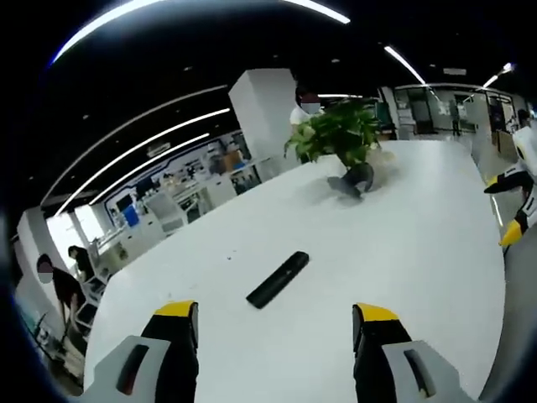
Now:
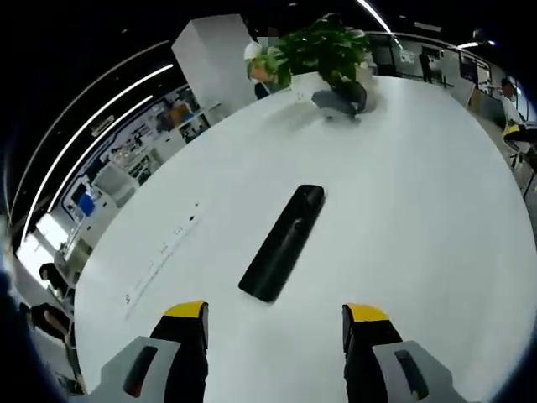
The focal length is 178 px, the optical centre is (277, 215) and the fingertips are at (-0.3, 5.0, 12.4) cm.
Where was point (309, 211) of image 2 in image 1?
[295, 268]
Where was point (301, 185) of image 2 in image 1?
[298, 251]
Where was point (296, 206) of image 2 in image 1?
[290, 263]
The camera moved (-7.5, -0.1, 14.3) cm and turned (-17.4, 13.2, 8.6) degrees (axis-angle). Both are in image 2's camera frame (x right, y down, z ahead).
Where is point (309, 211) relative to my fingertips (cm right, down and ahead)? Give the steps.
Match in image 1: (295, 268)
Lens distortion: small
With the camera's turn undone = (295, 268) rotated by (17.4, -13.2, -8.6) degrees = (257, 212)
Parallax in x = 257 − 309 = -52 px
Pixels from centre = 257 − 277 = -20 px
Depth = (focal length × move right − pixels from centre × move ahead) ÷ parallax = (178 × (-7.5) − (-20) × 14.3) ÷ (-52) = (-1335 − (-286)) ÷ (-52) = -1049 ÷ (-52) = 20.2 cm
Right of the camera = (x − centre x) × depth ÷ focal length = (309 − 277) × 20.2 ÷ 178 = 3.6 cm
Down from the camera = (y − centre y) × depth ÷ focal length = (211 − 215) × 20.2 ÷ 178 = -0.5 cm
Offset = (right, down, depth) − fingertips = (3.6, -0.5, 20.2) − (-0.3, 5.0, 12.4) = (3.9, -5.5, 7.8) cm
Would the fingertips close on that exact spot? no
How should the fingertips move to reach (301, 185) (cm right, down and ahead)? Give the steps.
Match in image 1: (298, 251)
Lens distortion: small
With the camera's turn undone = (298, 251) rotated by (17.4, -13.2, -8.6) degrees = (258, 196)
Parallax in x = 258 − 301 = -43 px
Pixels from centre = 258 − 277 = -19 px
Depth = (focal length × move right − pixels from centre × move ahead) ÷ parallax = (178 × (-7.5) − (-19) × 14.3) ÷ (-43) = (-1335 − (-271.7)) ÷ (-43) = -1063.3 ÷ (-43) = 24.7 cm
Right of the camera = (x − centre x) × depth ÷ focal length = (301 − 277) × 24.7 ÷ 178 = 3.3 cm
Down from the camera = (y − centre y) × depth ÷ focal length = (185 − 215) × 24.7 ÷ 178 = -4.2 cm
Offset = (right, down, depth) − fingertips = (3.3, -4.2, 24.7) − (-0.3, 5.0, 12.4) = (3.6, -9.2, 12.3) cm
Would the fingertips close on that exact spot? no
